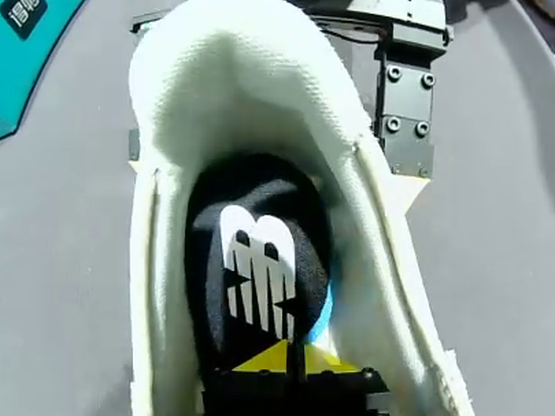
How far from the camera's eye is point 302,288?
111mm

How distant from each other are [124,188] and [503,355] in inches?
10.95

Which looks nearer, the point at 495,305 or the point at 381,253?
the point at 381,253

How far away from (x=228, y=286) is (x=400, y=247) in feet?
0.230

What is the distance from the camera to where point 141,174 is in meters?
0.066

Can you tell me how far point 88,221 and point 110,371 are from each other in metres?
0.096

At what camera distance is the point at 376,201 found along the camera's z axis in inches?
2.57

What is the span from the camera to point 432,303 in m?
0.147

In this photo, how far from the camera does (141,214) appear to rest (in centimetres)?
6.5

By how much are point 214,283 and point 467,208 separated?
0.529 feet

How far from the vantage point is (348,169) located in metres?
0.068

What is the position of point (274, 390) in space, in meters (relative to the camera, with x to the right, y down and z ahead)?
(-0.002, 0.055, 0.076)

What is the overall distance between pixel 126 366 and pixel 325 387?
0.422 ft

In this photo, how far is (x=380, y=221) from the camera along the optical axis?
0.066 m

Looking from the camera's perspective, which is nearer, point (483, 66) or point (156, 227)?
point (156, 227)

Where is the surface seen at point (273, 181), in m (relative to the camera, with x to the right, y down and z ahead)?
(-0.002, -0.010, 0.114)

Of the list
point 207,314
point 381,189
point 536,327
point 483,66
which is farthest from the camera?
point 483,66

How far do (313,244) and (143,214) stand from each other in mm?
68

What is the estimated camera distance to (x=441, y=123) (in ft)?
0.581

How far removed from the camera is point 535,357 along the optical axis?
0.131 m

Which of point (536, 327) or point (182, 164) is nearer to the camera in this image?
point (182, 164)

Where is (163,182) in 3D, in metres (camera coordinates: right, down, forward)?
(-0.029, -0.007, 0.071)

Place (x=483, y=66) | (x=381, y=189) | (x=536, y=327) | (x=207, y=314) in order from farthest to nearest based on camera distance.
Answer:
(x=483, y=66) → (x=536, y=327) → (x=207, y=314) → (x=381, y=189)
